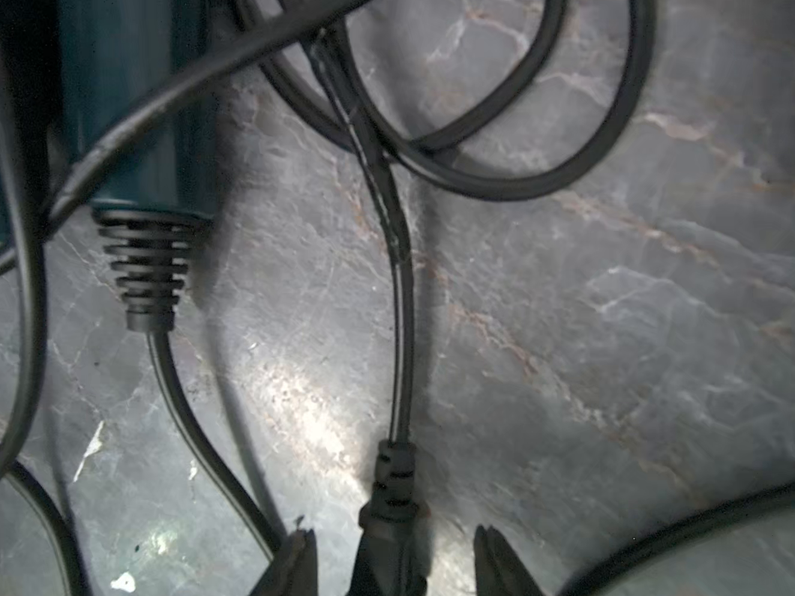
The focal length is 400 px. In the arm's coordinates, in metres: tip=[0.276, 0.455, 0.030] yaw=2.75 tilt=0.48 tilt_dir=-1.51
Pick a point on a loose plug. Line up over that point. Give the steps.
Loose plug: at (383, 591)
Where the gripper would land: (398, 549)
Offset right in the picture ≈ -0.003 m
Offset up in the picture ≈ -0.009 m
Picture right, in the arm's axes = (cos(yaw), sin(yaw)) = (cos(2.75), sin(2.75)) = (-0.924, 0.382)
Picture up, in the arm's axes = (-sin(yaw), cos(yaw)) = (-0.382, -0.924)
Move = offset right × picture right + offset up × picture up = -0.003 × (-0.924, 0.382) + (-0.009) × (-0.382, -0.924) = (0.006, 0.007) m
Goal = tip + move = (0.276, 0.455) + (0.006, 0.007) = (0.282, 0.462) m
Distance to move = √(0.006² + 0.007²) = 0.009 m
Lined up before moving (within 0.02 m)? 0.009 < 0.02, so yes
